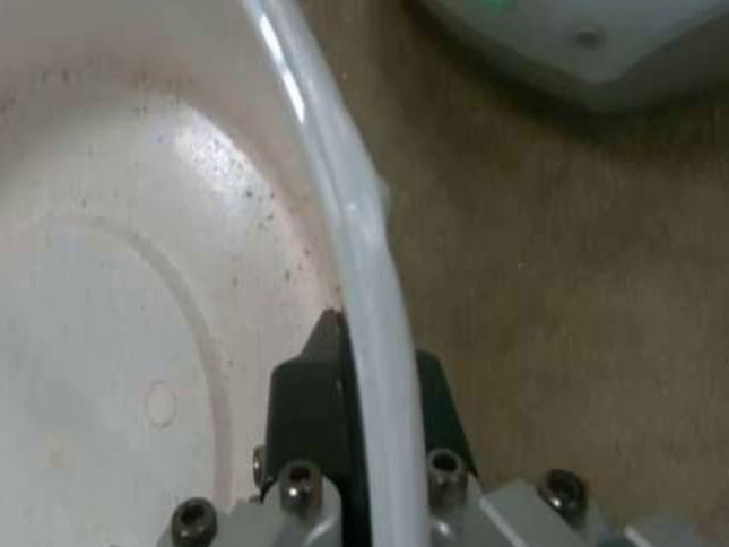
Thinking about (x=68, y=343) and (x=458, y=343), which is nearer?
(x=68, y=343)

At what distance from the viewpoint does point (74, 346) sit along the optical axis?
0.18 metres

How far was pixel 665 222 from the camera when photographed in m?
0.63

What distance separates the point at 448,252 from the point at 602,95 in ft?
0.68

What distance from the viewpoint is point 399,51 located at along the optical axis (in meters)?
0.71

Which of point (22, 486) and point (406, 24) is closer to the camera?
point (22, 486)

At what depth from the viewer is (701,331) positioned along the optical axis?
617 millimetres

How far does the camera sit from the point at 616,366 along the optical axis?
0.63 metres

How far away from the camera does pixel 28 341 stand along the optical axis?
0.605 ft

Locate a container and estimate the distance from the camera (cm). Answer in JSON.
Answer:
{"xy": [42, 343], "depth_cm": 18.4}

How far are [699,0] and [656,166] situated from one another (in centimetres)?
19.7

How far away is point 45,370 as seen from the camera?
18.2 centimetres

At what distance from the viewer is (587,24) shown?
1.605 ft

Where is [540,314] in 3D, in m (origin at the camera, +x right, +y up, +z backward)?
(0.199, -0.036, -0.654)

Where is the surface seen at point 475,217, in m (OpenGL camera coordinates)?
(0.130, 0.049, -0.678)

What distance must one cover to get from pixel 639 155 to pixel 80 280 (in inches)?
24.13

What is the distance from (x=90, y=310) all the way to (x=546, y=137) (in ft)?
1.91

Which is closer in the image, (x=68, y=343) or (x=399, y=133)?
(x=68, y=343)
